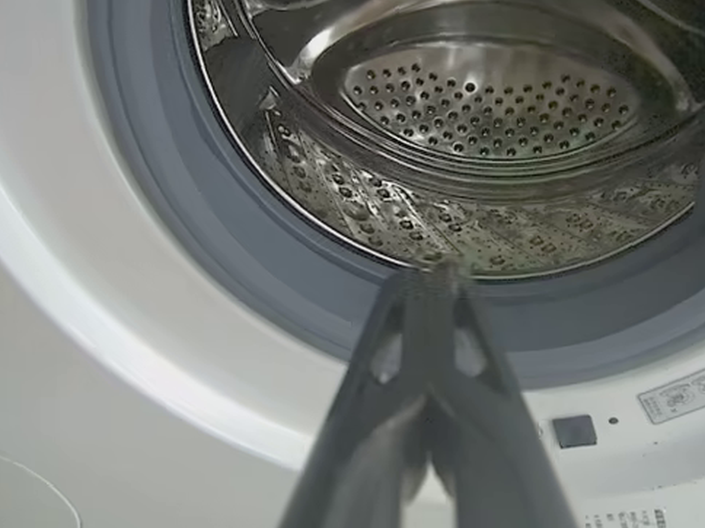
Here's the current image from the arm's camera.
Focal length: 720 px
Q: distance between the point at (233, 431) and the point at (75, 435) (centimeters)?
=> 10.4 centimeters
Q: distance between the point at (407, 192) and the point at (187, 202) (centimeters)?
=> 39.2 centimeters
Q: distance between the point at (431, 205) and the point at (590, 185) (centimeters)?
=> 16.3 centimeters
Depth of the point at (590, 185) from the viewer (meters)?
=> Looks like 0.705 meters.
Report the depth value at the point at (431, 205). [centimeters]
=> 72.3 centimeters from the camera.
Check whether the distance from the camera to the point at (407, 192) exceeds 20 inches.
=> yep
